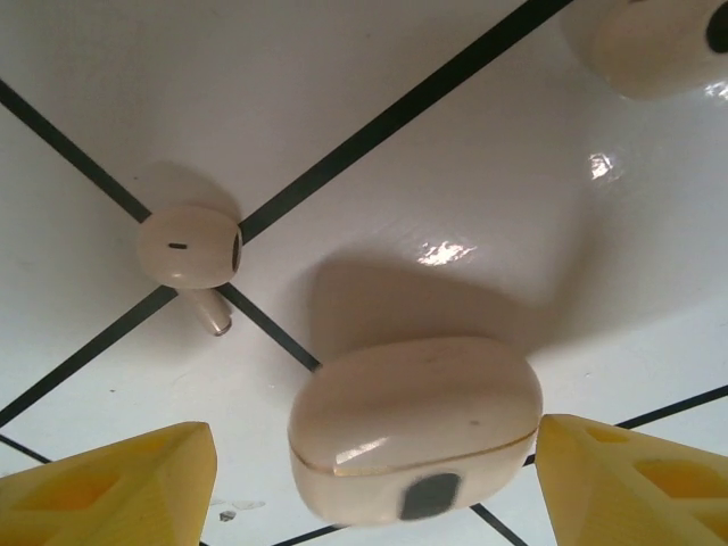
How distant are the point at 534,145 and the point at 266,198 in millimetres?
49

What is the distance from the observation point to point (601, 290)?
0.092 meters

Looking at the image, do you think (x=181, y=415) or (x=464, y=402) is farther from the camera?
(x=181, y=415)

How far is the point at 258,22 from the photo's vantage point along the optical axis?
68 mm

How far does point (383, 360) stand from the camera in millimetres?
87

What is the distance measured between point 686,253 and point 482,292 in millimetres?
39

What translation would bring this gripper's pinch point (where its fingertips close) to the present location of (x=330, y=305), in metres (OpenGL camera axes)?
(-0.009, 0.028, -0.006)

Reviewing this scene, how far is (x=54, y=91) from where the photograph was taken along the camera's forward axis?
0.246ft

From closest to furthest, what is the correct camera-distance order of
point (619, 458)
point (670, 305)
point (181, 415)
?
point (619, 458)
point (670, 305)
point (181, 415)

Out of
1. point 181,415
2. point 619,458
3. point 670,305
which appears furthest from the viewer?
point 181,415

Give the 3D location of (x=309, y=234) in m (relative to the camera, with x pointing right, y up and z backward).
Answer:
(-0.011, 0.008, -0.089)

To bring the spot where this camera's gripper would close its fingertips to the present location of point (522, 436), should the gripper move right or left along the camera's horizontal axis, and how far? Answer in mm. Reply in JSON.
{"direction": "right", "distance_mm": 28}

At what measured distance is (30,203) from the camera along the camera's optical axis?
0.288 feet

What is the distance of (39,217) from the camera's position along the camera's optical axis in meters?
0.089

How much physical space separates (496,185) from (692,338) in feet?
0.196

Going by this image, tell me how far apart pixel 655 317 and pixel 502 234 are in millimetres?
41

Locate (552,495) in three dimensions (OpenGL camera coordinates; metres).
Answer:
(0.037, -0.042, -0.086)

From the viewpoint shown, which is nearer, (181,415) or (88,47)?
(88,47)

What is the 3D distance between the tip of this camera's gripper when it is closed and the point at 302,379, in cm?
2.8

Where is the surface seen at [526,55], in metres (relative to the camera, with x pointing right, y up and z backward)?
(0.025, 0.034, -0.068)

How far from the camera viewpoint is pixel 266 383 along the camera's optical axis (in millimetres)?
114

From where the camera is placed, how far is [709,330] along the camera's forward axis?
9.7cm

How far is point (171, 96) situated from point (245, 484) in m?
0.118

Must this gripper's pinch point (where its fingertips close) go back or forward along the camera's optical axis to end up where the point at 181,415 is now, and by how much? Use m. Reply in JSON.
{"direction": "forward", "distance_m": 0.031}

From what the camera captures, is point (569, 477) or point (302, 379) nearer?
point (569, 477)

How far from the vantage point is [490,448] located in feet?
0.266

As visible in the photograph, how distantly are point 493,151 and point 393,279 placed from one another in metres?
0.032
